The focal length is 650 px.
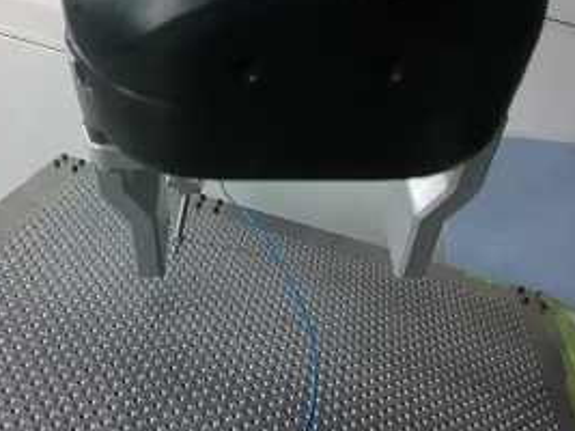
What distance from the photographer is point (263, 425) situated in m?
0.662

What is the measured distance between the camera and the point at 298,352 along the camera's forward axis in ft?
2.561

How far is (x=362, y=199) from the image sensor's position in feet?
4.962

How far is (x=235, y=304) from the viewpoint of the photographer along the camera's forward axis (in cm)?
83.2

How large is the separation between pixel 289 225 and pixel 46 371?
19.94 inches

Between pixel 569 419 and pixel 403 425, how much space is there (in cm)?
22.7

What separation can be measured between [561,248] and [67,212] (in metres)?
0.862

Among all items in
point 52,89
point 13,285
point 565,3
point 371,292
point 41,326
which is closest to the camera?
point 41,326

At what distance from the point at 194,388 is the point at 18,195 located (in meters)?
0.441

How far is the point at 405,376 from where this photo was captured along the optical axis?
2.613ft

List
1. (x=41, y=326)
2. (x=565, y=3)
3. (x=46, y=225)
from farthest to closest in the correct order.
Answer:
(x=565, y=3) → (x=46, y=225) → (x=41, y=326)

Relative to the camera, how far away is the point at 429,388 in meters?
0.789

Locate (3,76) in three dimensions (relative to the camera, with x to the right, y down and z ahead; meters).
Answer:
(-0.683, -0.335, 1.536)

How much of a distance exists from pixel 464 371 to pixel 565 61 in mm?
874

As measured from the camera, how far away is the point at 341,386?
2.456 feet

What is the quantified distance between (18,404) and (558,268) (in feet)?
3.080

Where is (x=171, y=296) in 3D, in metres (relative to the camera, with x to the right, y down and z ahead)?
(-0.146, 0.102, 0.811)

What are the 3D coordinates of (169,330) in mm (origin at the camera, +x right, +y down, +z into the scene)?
(-138, 134, 751)

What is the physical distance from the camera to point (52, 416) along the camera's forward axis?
59.8 cm

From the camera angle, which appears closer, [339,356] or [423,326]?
[339,356]

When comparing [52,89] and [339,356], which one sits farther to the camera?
[52,89]

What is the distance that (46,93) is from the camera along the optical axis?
1541 millimetres

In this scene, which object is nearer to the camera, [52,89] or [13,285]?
[13,285]
